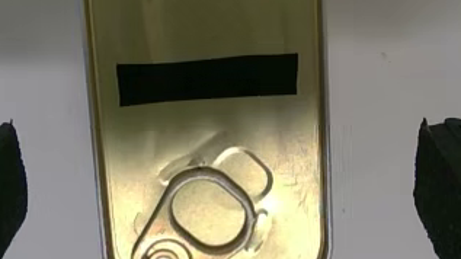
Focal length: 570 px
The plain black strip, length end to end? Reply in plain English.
The longest measurement of the plain black strip is around 1.7 inches.
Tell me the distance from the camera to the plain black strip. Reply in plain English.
In camera coordinates, the plain black strip has a depth of 5.4 inches.
